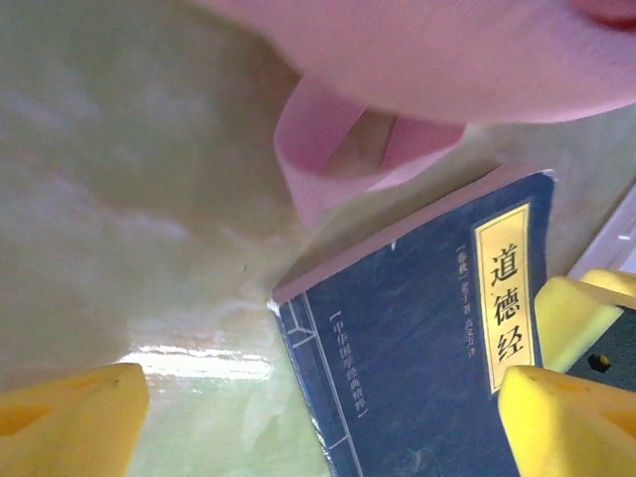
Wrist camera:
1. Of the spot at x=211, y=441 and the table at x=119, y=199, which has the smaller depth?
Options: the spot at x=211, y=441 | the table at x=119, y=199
the table at x=119, y=199
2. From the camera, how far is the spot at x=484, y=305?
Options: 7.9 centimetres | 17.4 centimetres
17.4 centimetres
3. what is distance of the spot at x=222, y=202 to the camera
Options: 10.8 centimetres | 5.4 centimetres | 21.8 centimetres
10.8 centimetres
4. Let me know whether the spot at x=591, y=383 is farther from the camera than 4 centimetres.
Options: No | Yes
Yes
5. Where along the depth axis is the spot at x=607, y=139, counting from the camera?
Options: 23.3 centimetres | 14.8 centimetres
23.3 centimetres
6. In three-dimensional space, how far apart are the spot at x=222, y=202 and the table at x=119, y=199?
2.6 centimetres
